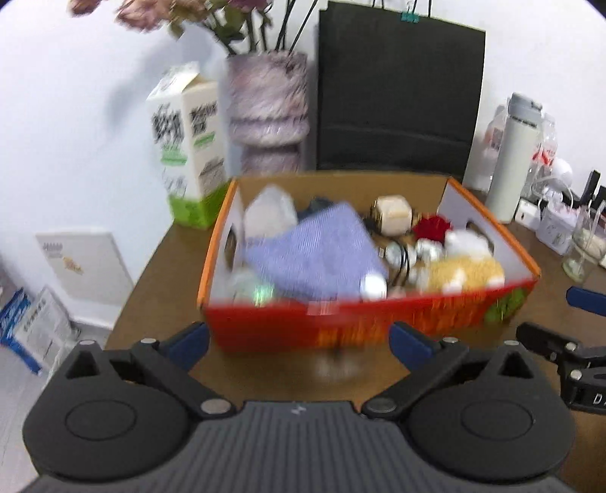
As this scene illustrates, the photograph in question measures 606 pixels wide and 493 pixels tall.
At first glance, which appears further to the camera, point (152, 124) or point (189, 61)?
point (189, 61)

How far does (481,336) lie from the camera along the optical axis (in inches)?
9.58

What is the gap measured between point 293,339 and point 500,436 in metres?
0.20

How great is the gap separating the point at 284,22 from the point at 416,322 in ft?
1.26

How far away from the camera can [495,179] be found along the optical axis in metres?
0.40

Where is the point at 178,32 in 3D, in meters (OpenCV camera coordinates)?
(-0.153, -0.277, 0.250)

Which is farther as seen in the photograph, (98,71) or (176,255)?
(98,71)

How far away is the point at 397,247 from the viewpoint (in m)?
0.34

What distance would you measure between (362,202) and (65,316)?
4.413ft

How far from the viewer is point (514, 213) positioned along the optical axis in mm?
435

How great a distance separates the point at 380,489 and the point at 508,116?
52.3 centimetres

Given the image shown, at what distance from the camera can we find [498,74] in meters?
0.38

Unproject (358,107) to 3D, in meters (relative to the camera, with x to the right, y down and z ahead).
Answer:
(0.086, -0.213, 0.371)

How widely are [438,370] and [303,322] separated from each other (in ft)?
0.46

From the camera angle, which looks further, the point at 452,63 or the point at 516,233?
the point at 516,233

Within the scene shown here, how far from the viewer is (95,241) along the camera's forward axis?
0.68m

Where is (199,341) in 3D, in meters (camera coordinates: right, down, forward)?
(-0.048, 0.042, 0.125)

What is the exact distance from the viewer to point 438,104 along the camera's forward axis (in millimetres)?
349

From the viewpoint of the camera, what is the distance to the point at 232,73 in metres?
0.34

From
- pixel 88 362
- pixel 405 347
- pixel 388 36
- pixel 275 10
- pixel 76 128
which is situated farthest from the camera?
pixel 76 128

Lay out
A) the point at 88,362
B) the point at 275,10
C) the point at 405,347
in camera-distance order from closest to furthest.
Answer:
the point at 88,362 → the point at 405,347 → the point at 275,10

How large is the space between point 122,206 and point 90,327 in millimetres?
777

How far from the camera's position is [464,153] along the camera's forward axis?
38.6 centimetres
